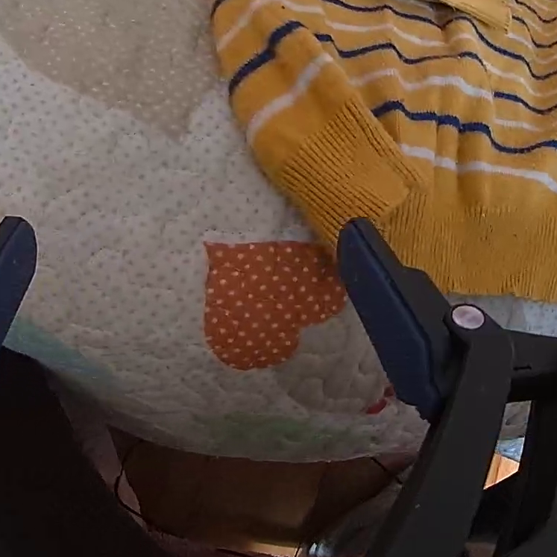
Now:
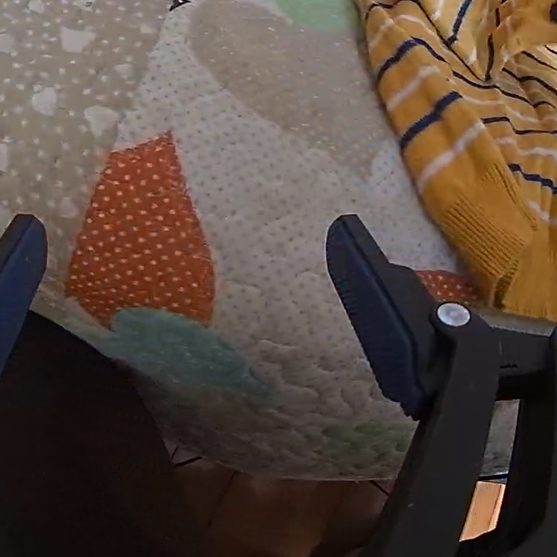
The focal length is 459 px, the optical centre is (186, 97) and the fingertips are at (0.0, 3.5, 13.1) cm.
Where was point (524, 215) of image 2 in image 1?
[392, 165]
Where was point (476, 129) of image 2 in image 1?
[318, 64]
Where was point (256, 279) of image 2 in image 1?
[50, 259]
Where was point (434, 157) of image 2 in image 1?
[266, 103]
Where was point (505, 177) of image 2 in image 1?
[361, 120]
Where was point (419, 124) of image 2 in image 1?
[249, 66]
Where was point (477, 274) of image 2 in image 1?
[328, 247]
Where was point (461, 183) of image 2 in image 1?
[295, 132]
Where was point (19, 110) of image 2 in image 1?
out of view
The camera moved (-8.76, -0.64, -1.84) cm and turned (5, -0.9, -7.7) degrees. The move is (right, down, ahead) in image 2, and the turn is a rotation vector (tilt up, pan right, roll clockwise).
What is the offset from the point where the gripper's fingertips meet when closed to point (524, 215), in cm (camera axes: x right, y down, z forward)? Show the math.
Match in image 1: (392, 165)
Lens distortion: too large to triangulate
Estimated depth: about 17.1 cm
Right of the camera: about 16.2 cm
Down from the camera: about 5.6 cm
From the fingertips = (right, down, depth) - fingertips = (16.2, 5.6, 17.1) - (0.0, 3.5, 13.1) = (16.2, 2.1, 4.0) cm
Would the fingertips close on that exact spot? no
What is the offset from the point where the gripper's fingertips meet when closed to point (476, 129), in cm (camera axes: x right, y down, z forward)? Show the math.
Match in image 1: (318, 64)
Lens distortion: too large to triangulate
Estimated depth: about 19.4 cm
Right of the camera: about 14.3 cm
Down from the camera: about 1.6 cm
From the fingertips = (right, down, depth) - fingertips = (14.3, 1.6, 19.4) - (0.0, 3.5, 13.1) = (14.3, -1.9, 6.3) cm
Would the fingertips close on that exact spot? no
